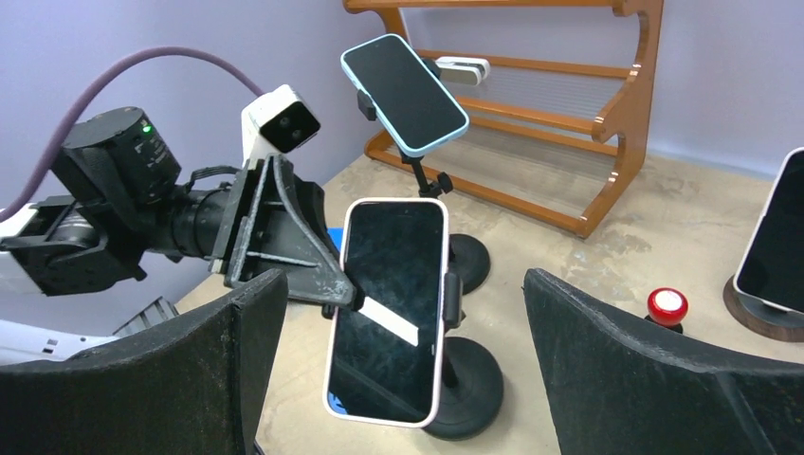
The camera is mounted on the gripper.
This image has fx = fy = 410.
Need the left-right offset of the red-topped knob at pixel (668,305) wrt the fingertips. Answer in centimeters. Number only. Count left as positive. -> -25.8
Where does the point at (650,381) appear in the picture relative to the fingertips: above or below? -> below
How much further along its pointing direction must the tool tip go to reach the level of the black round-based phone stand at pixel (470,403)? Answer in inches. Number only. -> 2.0
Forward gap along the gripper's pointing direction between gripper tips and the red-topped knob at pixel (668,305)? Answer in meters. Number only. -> 0.116
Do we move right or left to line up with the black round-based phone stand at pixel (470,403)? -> right
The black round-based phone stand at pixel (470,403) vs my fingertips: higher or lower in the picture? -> lower
